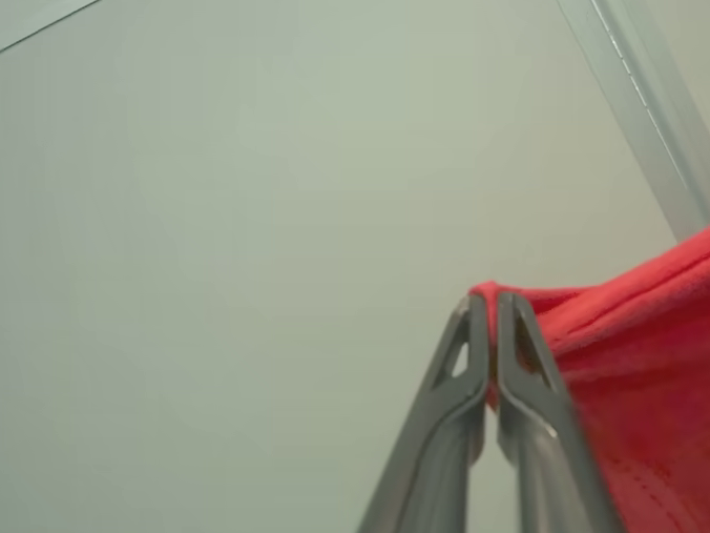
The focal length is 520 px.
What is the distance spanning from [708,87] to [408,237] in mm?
314

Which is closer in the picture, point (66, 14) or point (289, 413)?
point (289, 413)

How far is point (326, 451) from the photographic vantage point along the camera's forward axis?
47.7 centimetres

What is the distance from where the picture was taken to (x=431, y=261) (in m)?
0.470

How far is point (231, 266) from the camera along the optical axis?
513mm

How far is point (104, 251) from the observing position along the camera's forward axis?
542 millimetres

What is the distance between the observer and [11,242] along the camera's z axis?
0.563m

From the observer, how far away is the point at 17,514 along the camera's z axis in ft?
1.772

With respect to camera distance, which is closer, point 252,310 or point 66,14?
point 252,310

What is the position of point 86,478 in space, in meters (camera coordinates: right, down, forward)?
(-0.246, 0.199, 0.527)

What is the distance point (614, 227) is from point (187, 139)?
16.16 inches

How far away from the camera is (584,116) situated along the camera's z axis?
44.8 centimetres

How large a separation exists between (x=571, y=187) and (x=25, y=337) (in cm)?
53.4

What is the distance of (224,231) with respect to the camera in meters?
0.517

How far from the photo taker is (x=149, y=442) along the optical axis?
51.6 cm

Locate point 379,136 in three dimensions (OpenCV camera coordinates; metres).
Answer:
(0.024, -0.122, 0.491)

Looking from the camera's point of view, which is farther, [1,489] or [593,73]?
[1,489]

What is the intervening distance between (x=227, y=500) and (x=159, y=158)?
1.071 ft

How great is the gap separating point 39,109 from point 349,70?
0.304m

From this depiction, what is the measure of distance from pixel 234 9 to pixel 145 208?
209 millimetres

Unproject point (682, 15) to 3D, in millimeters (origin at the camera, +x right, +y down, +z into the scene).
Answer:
(303, -239, 430)
